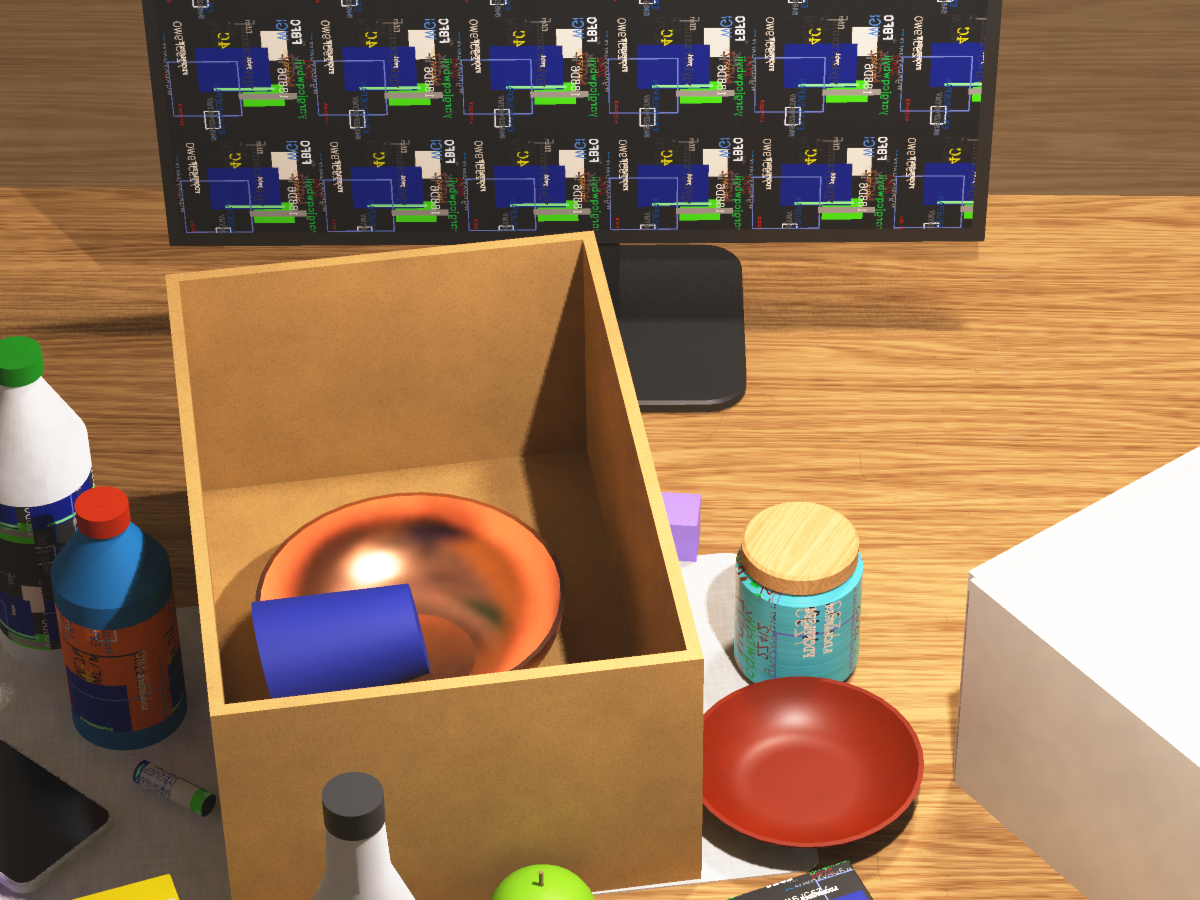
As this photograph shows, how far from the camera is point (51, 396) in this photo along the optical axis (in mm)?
2006

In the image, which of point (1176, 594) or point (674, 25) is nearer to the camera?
point (1176, 594)

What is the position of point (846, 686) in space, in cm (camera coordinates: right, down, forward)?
(14.3, 13.7, 204.3)

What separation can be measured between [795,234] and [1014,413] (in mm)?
183

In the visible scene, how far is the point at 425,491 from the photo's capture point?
2.213 m

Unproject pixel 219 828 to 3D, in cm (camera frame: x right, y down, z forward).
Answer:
(-21.6, 21.5, 199.8)

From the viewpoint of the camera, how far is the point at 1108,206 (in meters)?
2.440

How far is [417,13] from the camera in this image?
217.1cm

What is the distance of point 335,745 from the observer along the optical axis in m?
1.853

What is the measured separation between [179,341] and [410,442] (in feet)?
0.680

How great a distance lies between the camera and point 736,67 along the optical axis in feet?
7.205

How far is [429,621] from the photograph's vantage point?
211.6cm

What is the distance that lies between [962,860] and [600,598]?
29.5cm

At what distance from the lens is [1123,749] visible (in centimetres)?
186.1

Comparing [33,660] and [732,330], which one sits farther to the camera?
[732,330]

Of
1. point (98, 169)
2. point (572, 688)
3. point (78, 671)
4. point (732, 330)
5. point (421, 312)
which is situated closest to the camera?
point (572, 688)

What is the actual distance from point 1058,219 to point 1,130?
1.744m
